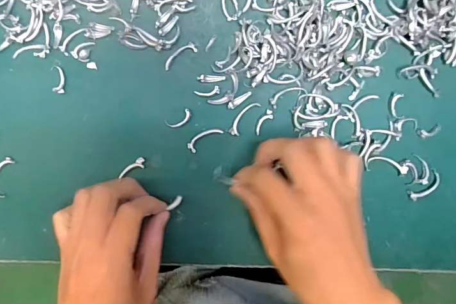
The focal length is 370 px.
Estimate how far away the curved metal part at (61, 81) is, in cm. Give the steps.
Endpoints: (60, 66), (58, 94)
Actual size ≈ 2.2 cm
Size in the image = √((60 − 58)² + (94 − 66)²) = 28 px
Depth = focal length × actual size ÷ size in the image = 370 × 2.2 ÷ 28 = 29.1 cm
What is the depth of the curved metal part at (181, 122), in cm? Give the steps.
Endpoints: (168, 127), (190, 111)
Actual size ≈ 2.1 cm
Size in the image = √((190 − 168)² + (127 − 111)²) = 27 px
Depth = focal length × actual size ÷ size in the image = 370 × 2.1 ÷ 27 = 28.8 cm
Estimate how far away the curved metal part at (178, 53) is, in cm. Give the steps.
Endpoints: (164, 65), (195, 45)
Actual size ≈ 2.9 cm
Size in the image = √((195 − 164)² + (65 − 45)²) = 37 px
Depth = focal length × actual size ÷ size in the image = 370 × 2.9 ÷ 37 = 29.0 cm
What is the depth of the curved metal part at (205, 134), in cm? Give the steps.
Endpoints: (188, 149), (219, 128)
Actual size ≈ 2.9 cm
Size in the image = √((219 − 188)² + (149 − 128)²) = 37 px
Depth = focal length × actual size ÷ size in the image = 370 × 2.9 ÷ 37 = 29.0 cm
